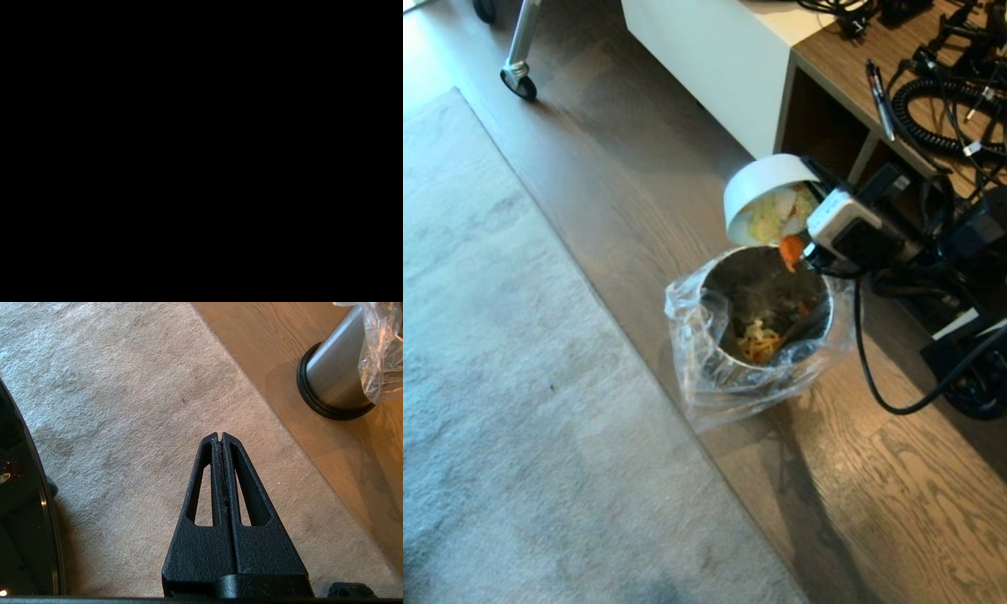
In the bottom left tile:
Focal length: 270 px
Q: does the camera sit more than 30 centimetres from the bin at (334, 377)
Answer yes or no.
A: Yes
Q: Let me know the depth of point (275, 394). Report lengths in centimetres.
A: 75.8
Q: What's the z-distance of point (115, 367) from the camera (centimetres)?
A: 75.8
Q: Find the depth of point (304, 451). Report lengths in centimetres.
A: 72.5
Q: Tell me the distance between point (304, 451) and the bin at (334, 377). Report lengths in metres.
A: 0.194
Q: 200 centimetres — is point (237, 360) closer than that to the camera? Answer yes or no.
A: Yes
